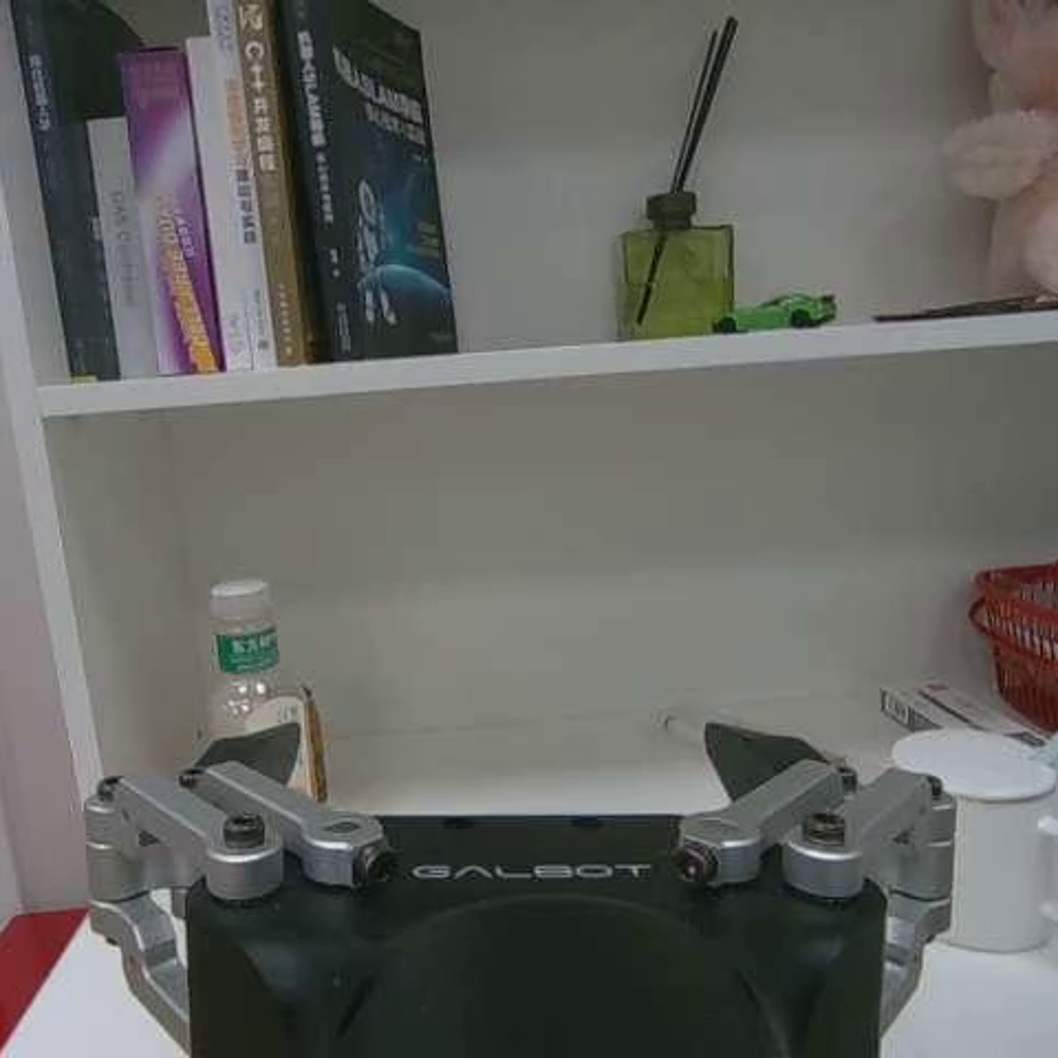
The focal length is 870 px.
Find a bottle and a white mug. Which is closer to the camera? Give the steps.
Bottle: pixel (679, 258), depth ≈ 70.2 cm
White mug: pixel (1012, 836), depth ≈ 45.8 cm
Compare the depths: 45.8 < 70.2
Closer to the camera: white mug
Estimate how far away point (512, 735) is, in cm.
79.6
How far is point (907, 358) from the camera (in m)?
0.756
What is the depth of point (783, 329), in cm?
57.5
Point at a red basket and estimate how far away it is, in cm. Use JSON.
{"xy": [1045, 618], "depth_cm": 67.7}
